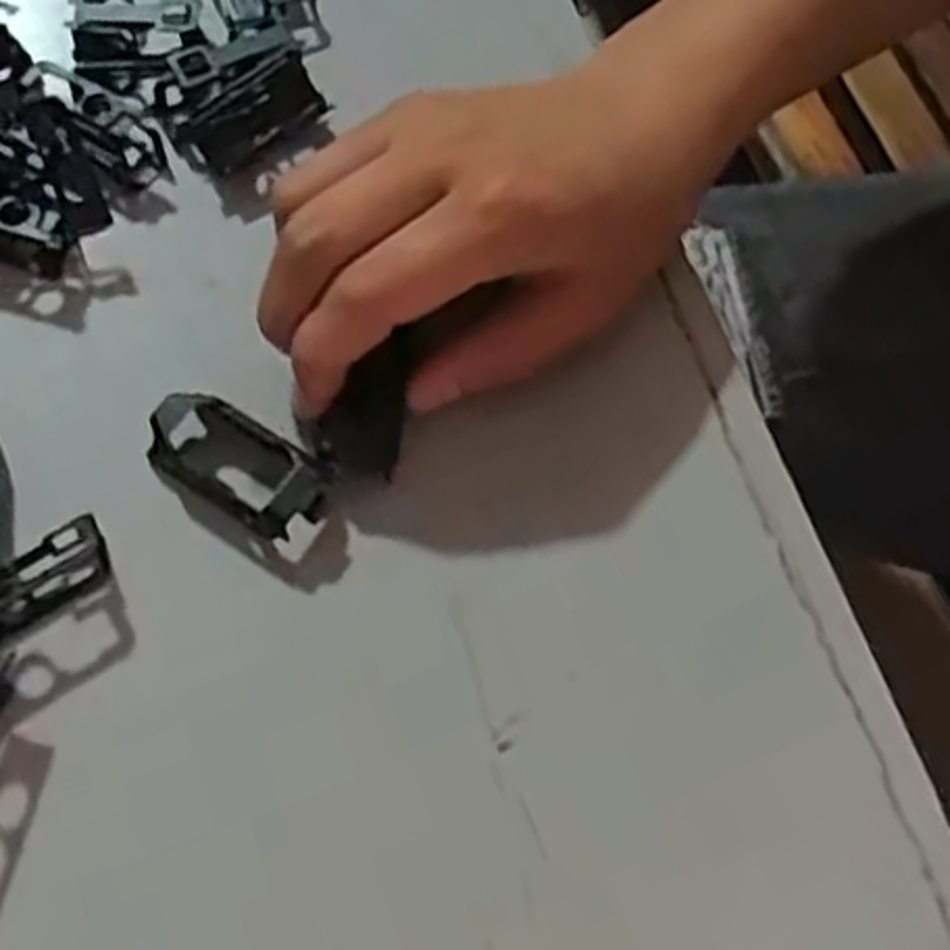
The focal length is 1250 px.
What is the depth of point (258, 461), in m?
0.311
